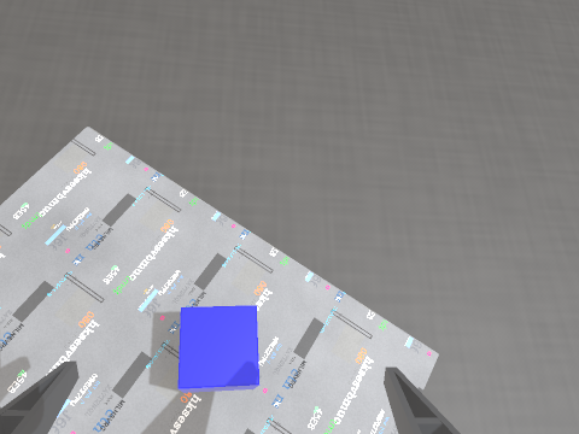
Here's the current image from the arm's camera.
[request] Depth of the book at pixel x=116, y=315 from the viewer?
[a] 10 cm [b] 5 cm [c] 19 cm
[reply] c
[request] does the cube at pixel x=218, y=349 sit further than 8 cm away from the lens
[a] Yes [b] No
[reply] a
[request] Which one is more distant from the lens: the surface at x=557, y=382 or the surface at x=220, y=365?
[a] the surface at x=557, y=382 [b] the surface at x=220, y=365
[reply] a
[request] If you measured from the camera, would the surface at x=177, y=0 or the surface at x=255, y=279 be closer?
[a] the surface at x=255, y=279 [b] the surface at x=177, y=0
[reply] a
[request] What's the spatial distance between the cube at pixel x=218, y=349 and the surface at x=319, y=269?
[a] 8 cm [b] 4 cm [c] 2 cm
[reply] a
